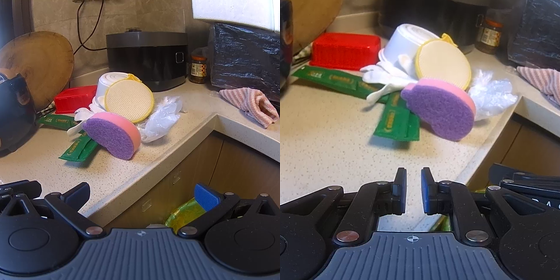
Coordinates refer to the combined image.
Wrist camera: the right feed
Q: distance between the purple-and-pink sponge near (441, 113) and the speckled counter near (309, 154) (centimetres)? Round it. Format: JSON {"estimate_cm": 19}
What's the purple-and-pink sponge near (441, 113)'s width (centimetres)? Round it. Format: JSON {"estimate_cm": 7}
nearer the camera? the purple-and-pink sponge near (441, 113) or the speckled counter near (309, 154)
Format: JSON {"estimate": "speckled counter"}
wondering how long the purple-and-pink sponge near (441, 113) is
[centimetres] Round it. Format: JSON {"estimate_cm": 10}
